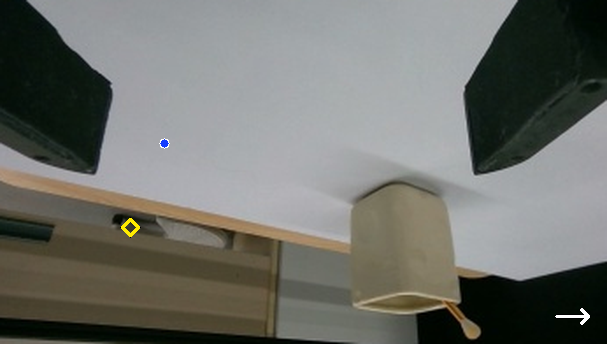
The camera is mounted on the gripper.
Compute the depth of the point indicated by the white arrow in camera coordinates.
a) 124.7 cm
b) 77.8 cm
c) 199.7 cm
a
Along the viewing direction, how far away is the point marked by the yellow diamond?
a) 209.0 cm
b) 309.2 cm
a
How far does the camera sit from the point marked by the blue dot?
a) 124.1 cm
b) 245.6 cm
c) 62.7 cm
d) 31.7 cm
d
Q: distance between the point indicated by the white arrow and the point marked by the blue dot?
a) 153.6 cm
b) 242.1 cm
a
